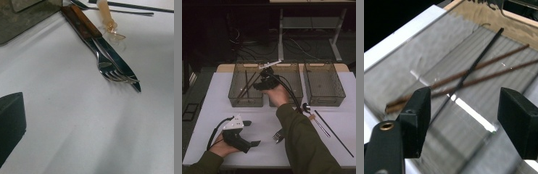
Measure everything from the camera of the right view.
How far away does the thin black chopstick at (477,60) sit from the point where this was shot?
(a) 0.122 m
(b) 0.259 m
b
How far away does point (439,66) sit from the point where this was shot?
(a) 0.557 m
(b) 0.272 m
b
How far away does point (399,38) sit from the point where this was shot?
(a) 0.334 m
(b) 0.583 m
a
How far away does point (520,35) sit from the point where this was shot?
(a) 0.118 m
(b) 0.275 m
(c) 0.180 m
b
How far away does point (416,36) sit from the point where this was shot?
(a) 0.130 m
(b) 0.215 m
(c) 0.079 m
b
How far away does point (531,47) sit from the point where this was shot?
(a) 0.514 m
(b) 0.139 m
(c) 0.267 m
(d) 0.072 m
c
